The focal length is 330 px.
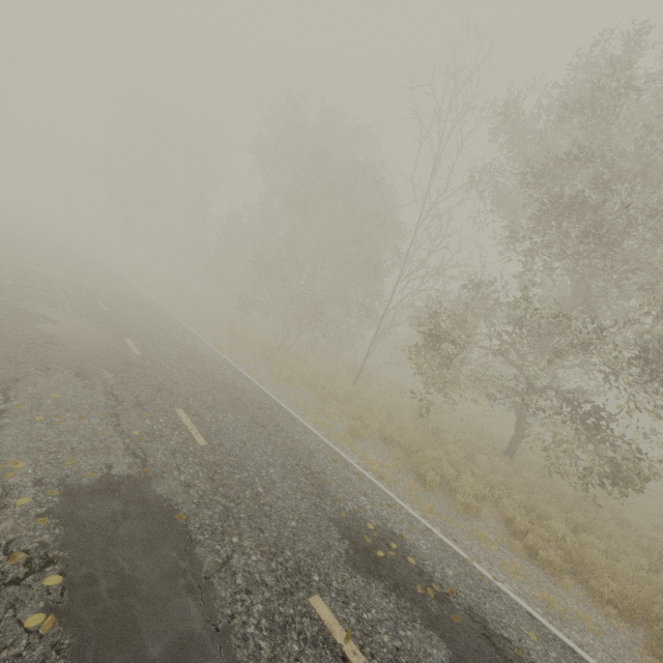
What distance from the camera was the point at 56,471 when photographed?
15.2 ft

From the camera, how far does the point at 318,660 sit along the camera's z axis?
3.43 meters

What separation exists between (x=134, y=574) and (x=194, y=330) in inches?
531

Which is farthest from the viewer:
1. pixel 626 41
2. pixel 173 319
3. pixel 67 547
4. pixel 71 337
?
pixel 173 319

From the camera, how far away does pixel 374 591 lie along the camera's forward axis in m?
4.57

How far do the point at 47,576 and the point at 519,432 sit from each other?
49.9 ft

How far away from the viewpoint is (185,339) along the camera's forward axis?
13758mm

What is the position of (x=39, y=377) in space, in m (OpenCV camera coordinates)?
(-6.03, 0.95, 6.86)

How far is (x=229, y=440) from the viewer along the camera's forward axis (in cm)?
704

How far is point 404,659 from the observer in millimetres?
3777

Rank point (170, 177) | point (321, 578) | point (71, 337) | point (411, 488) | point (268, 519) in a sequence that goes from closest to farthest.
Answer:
point (321, 578) → point (268, 519) → point (411, 488) → point (71, 337) → point (170, 177)

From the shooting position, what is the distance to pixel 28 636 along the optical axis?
284 centimetres

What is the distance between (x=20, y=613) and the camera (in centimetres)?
297

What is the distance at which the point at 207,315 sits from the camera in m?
20.1

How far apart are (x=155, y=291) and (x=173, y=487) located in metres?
22.0

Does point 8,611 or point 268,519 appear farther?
point 268,519

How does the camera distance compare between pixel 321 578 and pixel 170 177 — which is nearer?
pixel 321 578

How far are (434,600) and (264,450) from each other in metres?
4.02

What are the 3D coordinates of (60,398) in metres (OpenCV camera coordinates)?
(-5.22, 1.29, 6.38)

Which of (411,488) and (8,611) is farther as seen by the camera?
(411,488)
